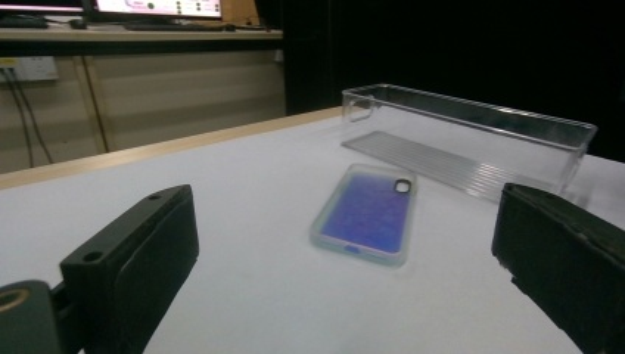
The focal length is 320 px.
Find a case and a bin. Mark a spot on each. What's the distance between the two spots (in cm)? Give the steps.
Case: pixel (367, 214), depth ≈ 28.8 cm
Bin: pixel (470, 139), depth ≈ 32.3 cm
Gap in the image plane ≈ 13.2 cm
Depth gap = 32.3 - 28.8 = 3.5 cm
Distance = sqrt(gap in the image plane^2 + depth gap^2) = sqrt(13.2^2 + 3.5^2) = 13.7 cm
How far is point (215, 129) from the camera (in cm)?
167.8
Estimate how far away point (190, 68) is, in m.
1.46
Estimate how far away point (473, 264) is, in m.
0.24
